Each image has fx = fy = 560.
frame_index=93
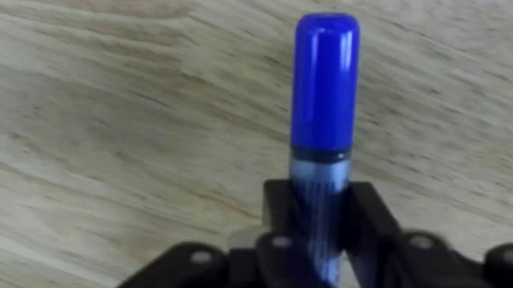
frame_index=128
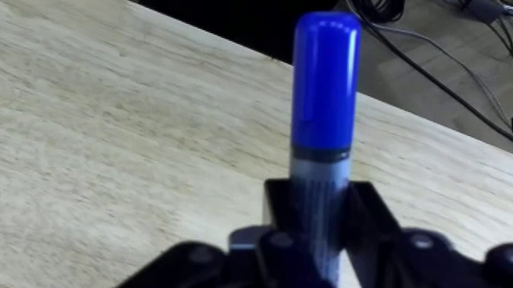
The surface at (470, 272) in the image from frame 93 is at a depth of 13cm.
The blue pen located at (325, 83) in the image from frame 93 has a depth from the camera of 16cm.
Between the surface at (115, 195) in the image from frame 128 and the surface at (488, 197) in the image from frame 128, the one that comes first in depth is the surface at (115, 195) in the image from frame 128.
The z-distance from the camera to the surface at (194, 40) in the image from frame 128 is 37cm.
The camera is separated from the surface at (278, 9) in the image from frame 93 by 21cm.
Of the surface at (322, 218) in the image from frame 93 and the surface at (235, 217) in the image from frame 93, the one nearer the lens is the surface at (322, 218) in the image from frame 93.
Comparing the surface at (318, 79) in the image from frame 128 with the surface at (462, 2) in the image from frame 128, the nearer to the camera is the surface at (318, 79) in the image from frame 128.
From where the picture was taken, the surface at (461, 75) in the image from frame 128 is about 140cm away.
